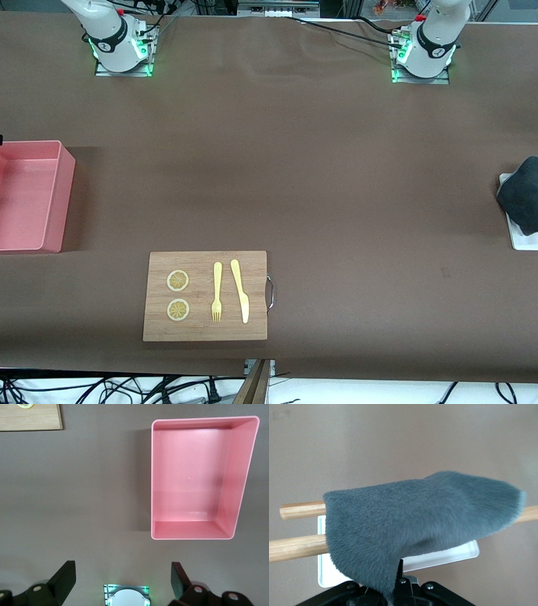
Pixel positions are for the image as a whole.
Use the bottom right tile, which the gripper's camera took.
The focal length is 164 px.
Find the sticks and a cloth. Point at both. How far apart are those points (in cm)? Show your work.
Sticks: pixel (298, 547), depth ≈ 10.9 cm
Cloth: pixel (412, 522), depth ≈ 12.2 cm
Difference in the image plane ≈ 7.9 cm
Depth difference = 12.2 - 10.9 = 1.3 cm
Straight-line distance = √(difference in the image plane² + depth difference²) = √(7.9² + 1.3²) = 8.0 cm
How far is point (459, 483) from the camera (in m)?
0.156
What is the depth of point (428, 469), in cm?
30.4
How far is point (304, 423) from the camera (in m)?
0.303
